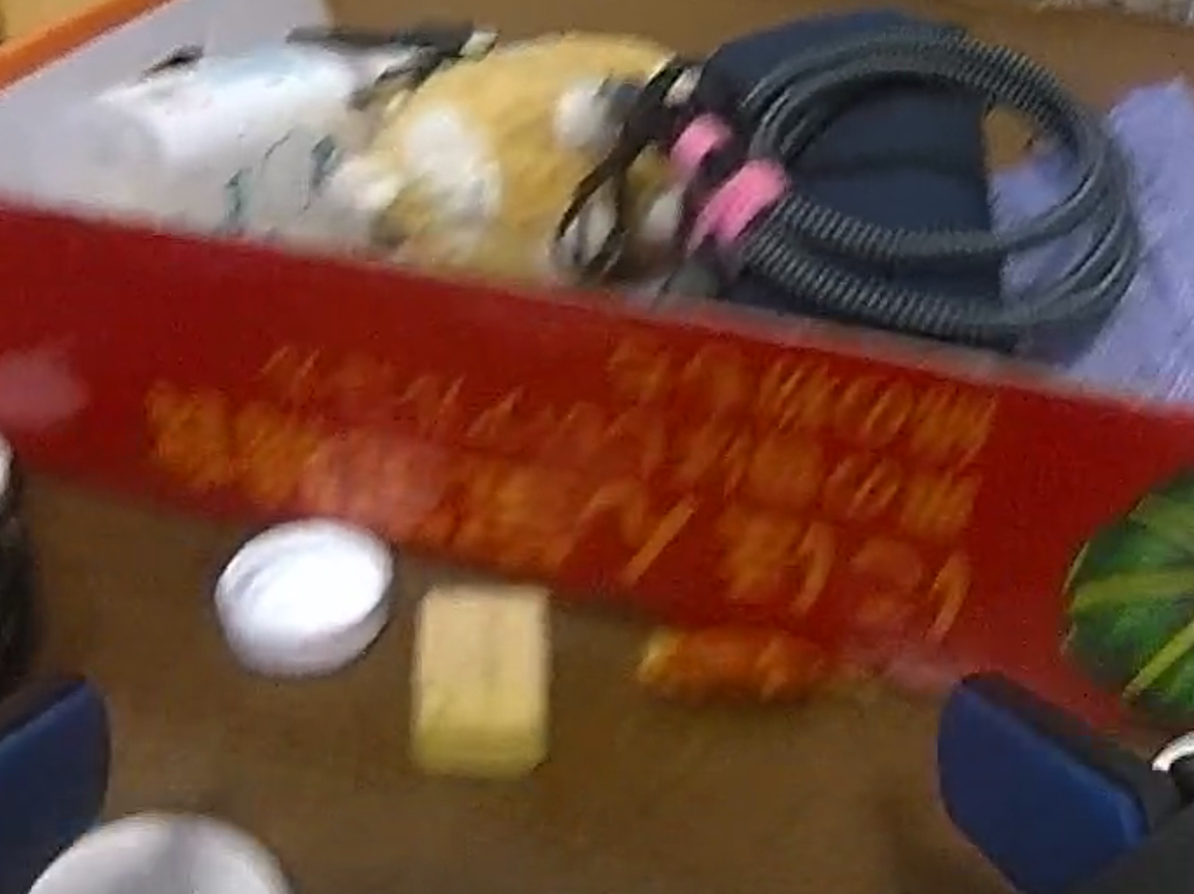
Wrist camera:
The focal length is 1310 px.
Input: Depth of the white lid at (305, 589) from the viewer? Report lengths in millimetres. Roughly is fine. Number only.
Output: 230
Input: Set the gripper width for the white lid at (305, 589): how wide is it? Report lengths in millimetres. Roughly is fine. Number only.
Output: 32
Input: Find the true width of the yellow block at (480, 636). Report lengths in millimetres. Roughly is fine. Number only.
Output: 22
Input: So how far away from us is the yellow block at (480, 636) in this picture? Report lengths in millimetres. Roughly is fine. Number only.
Output: 218
